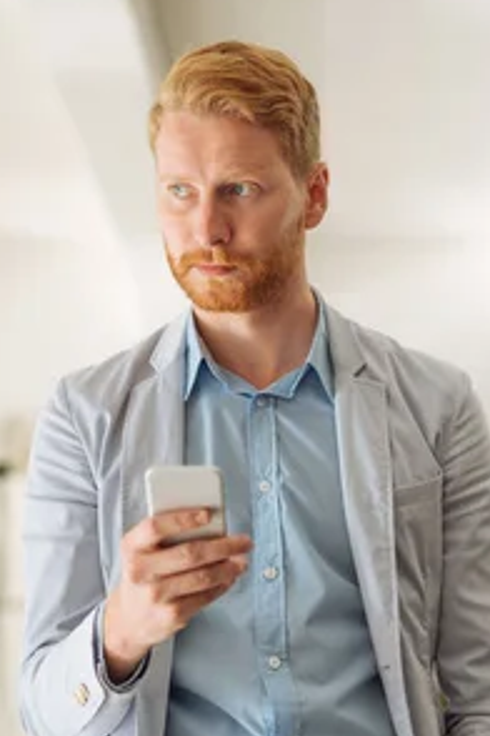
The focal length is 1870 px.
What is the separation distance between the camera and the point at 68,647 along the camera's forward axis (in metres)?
1.47

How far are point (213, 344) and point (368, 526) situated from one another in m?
0.21

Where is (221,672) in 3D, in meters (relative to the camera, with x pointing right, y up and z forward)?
(-0.02, -0.25, 1.51)

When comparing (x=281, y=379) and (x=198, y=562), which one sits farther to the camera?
(x=281, y=379)

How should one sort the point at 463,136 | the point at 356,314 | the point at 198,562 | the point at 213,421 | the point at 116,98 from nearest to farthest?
the point at 198,562, the point at 213,421, the point at 116,98, the point at 463,136, the point at 356,314

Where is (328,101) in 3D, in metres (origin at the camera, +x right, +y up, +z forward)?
(0.22, 0.71, 5.01)

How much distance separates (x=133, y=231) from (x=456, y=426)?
380 cm

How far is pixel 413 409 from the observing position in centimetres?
164

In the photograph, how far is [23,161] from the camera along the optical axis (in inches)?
233

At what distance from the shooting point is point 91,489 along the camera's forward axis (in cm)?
158

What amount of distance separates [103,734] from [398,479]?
33 centimetres

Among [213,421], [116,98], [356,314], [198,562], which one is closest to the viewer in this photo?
[198,562]

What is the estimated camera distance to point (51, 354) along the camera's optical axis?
7.41 m

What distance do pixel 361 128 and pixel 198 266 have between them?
12.4 feet

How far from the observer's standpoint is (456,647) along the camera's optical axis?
63.8 inches

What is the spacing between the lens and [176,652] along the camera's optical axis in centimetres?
152

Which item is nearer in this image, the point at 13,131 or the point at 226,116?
the point at 226,116

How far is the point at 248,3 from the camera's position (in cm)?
431

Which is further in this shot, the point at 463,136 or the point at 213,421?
the point at 463,136

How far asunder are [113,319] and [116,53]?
3314mm

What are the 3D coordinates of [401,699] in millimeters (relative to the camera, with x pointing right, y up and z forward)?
(126, -266, 1500)

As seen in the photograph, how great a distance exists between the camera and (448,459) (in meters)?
1.64

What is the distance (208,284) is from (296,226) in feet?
0.29
